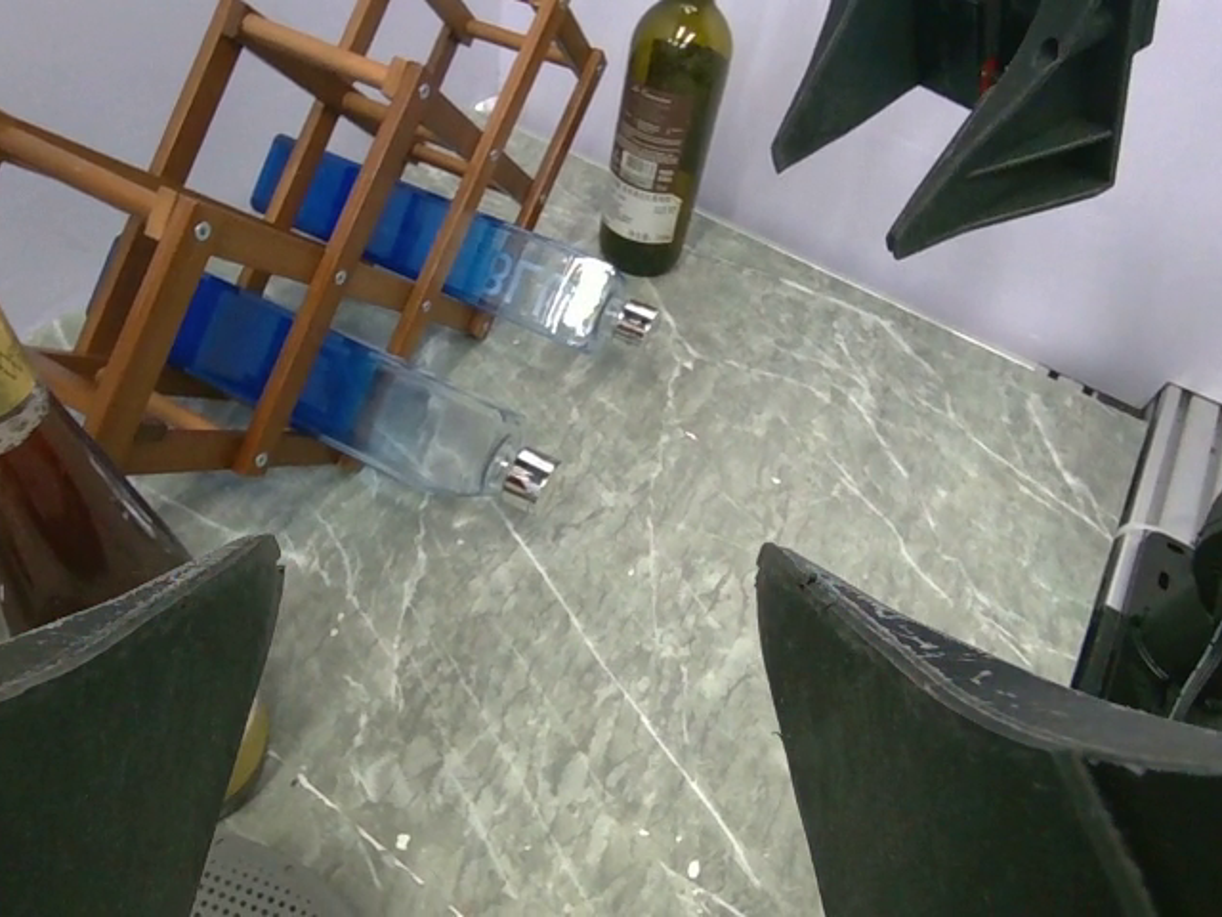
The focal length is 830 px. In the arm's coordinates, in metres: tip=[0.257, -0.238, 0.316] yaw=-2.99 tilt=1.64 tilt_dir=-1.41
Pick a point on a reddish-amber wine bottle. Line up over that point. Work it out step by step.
Reddish-amber wine bottle: pixel (65, 535)
Where the gripper would land: below the picture
Error right in the picture: about -0.133 m
Error up in the picture: about 0.061 m
Picture right, in the arm's axes = (cos(yaw), sin(yaw)) = (cos(-2.99), sin(-2.99)) = (-0.989, -0.151)
Picture up, in the arm's axes = (-sin(yaw), cos(yaw)) = (0.151, -0.989)
Move = error right * picture right + error up * picture up = -0.133 * (-0.989, -0.151) + 0.061 * (0.151, -0.989) = (0.141, -0.040) m
New position = tip + move = (0.257, -0.238) + (0.141, -0.040) = (0.398, -0.278) m
Distance to move = sqrt(0.141^2 + (-0.040)^2) = 0.147 m
Lined up already (within 0.02 m)? 0.147 >= 0.02, so no
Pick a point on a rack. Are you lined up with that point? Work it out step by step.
Rack: pixel (115, 381)
Where the gripper would land: below the picture
Error right in the picture: about -0.160 m
Error up in the picture: about 0.154 m
Picture right, in the arm's axes = (cos(yaw), sin(yaw)) = (cos(-2.99), sin(-2.99)) = (-0.989, -0.151)
Picture up, in the arm's axes = (-sin(yaw), cos(yaw)) = (0.151, -0.989)
Move = error right * picture right + error up * picture up = -0.160 * (-0.989, -0.151) + 0.154 * (0.151, -0.989) = (0.181, -0.128) m
New position = tip + move = (0.257, -0.238) + (0.181, -0.128) = (0.438, -0.366) m
Distance to move = sqrt(0.181^2 + (-0.128)^2) = 0.222 m
Lined up (within 0.02 m)? 0.222 >= 0.02, so no
